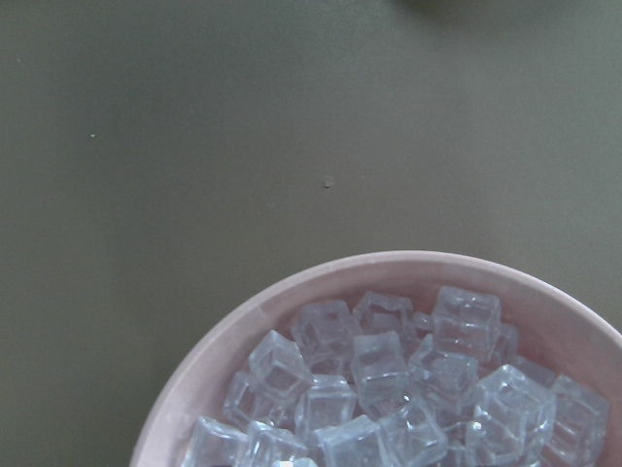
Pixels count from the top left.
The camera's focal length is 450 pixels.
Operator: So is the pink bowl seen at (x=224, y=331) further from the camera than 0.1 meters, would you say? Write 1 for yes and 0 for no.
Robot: 1
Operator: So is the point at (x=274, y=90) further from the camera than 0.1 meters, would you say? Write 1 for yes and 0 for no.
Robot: 1
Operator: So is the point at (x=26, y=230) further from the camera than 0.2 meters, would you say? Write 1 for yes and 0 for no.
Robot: 1
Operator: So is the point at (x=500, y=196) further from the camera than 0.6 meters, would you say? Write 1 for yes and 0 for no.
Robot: 0
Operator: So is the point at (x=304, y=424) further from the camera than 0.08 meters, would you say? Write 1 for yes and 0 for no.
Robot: 1
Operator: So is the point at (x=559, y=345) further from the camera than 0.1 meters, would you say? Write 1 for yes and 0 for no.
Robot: 1
